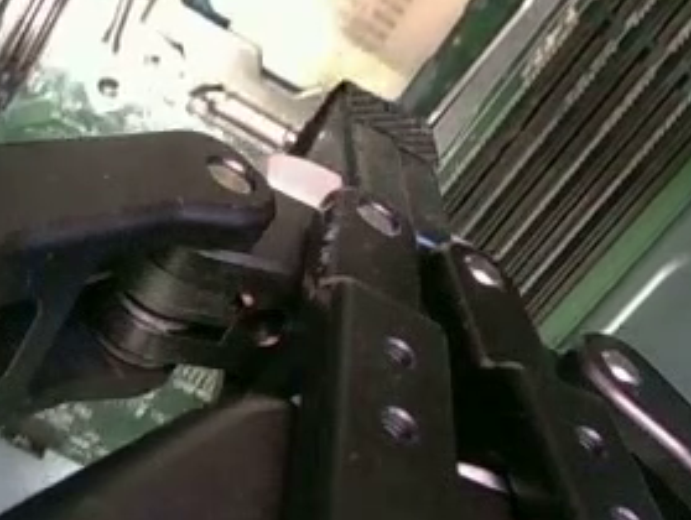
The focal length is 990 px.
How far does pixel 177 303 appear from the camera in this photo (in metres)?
0.112

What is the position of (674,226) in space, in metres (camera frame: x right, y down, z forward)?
(0.073, -0.008, 0.221)

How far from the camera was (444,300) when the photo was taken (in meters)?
0.126

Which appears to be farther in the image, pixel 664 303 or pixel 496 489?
pixel 664 303

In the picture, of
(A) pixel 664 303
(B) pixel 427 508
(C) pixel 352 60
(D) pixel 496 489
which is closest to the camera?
(B) pixel 427 508

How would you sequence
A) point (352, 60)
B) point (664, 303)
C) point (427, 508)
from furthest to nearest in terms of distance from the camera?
1. point (664, 303)
2. point (352, 60)
3. point (427, 508)

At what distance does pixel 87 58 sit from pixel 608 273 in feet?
0.407

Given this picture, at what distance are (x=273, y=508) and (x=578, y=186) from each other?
150mm

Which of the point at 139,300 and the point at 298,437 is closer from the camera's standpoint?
the point at 298,437

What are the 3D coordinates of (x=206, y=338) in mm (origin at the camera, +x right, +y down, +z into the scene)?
(-16, 9, 116)

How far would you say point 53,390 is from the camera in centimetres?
10.6

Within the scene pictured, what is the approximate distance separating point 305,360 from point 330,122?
2.90 inches

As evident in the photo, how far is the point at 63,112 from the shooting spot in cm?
20.5

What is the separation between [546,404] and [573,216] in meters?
0.121

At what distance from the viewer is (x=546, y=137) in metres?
0.209

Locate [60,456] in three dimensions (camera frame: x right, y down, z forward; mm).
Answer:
(-78, 54, 269)

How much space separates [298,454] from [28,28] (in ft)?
0.458

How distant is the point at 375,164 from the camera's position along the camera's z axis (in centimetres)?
14.9

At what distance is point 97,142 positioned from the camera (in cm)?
10.7

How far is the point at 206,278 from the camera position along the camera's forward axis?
112 mm

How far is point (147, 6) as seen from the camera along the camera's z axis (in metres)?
0.189

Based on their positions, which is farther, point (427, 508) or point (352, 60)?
point (352, 60)
